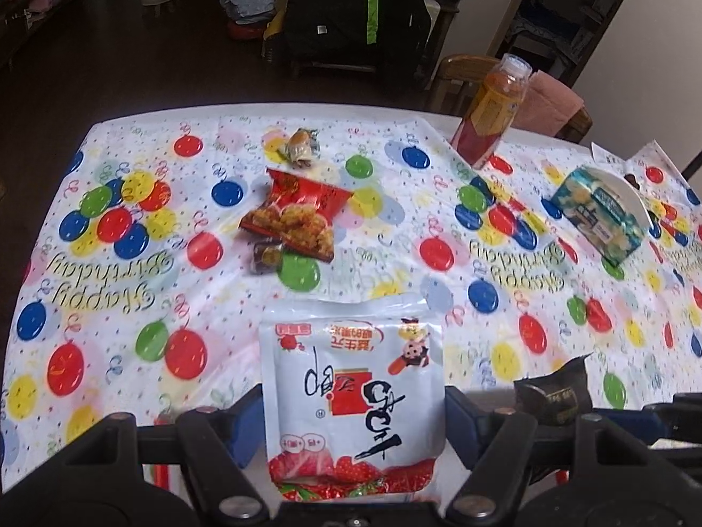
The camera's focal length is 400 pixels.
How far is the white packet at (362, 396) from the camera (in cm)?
14.7
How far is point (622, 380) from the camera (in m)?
0.434
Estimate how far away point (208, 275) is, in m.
0.380
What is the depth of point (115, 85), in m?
1.595
